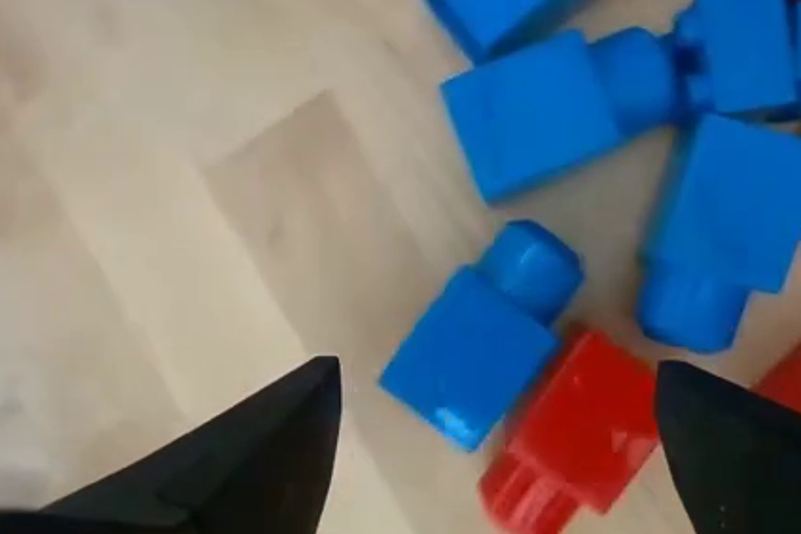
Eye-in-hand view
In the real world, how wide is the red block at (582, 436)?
Maybe 1.3 inches.

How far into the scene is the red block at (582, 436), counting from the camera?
It's 6.4 inches away.

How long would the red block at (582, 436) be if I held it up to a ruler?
I make the red block at (582, 436) about 2.4 inches.

